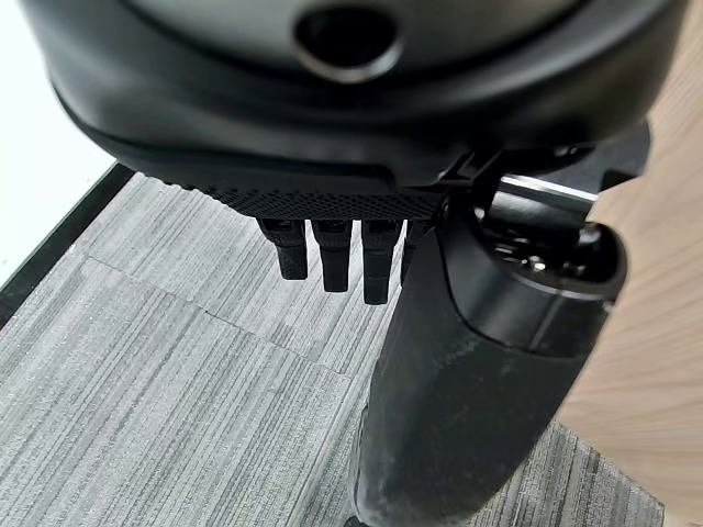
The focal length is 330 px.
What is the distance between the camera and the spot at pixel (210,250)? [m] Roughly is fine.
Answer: 0.62 m, roughly.
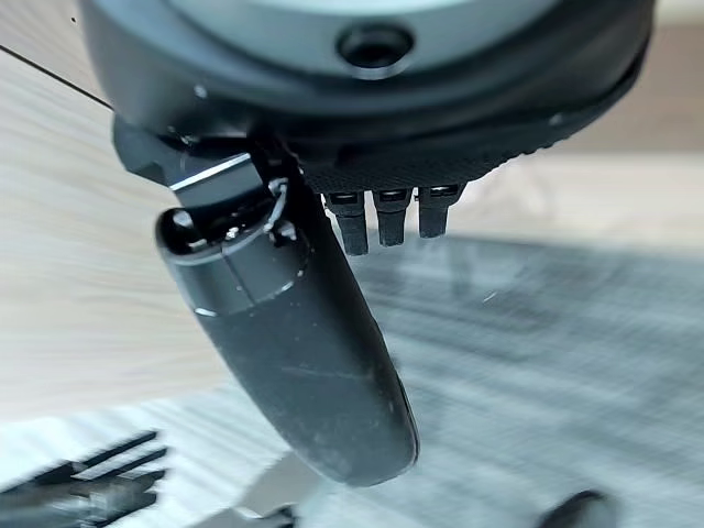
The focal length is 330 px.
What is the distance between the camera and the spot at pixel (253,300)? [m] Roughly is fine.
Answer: 0.07 m, roughly.
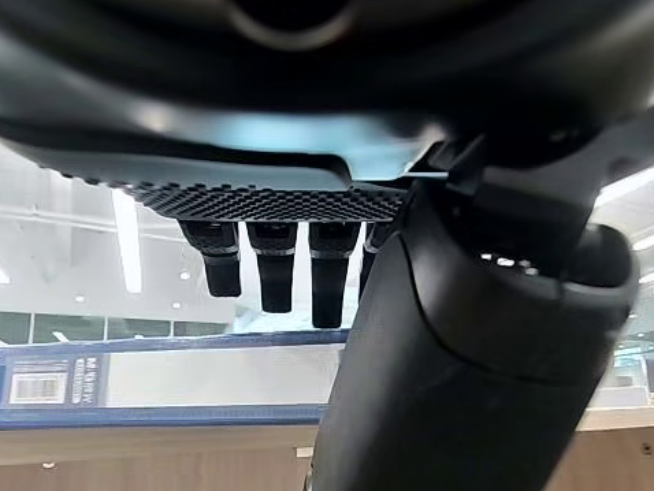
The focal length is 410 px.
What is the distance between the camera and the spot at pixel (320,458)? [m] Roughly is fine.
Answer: 0.08 m, roughly.
